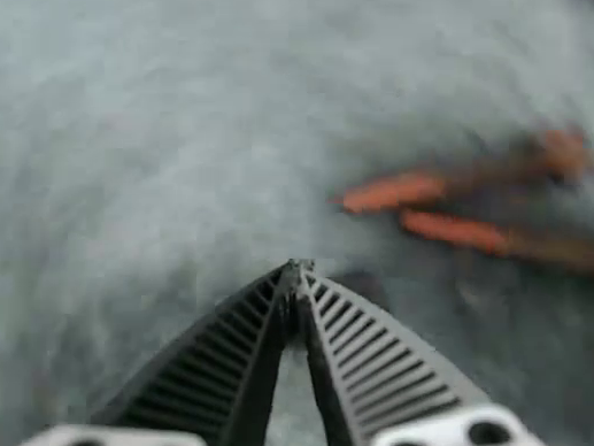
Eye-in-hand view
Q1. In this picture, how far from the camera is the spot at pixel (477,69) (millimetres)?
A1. 178 millimetres

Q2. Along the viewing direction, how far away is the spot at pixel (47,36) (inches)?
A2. 9.0 inches

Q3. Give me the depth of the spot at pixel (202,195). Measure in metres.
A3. 0.197 metres

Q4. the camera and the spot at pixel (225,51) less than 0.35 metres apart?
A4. yes

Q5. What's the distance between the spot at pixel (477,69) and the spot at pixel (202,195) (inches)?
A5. 4.3 inches

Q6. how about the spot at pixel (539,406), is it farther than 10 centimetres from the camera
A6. yes

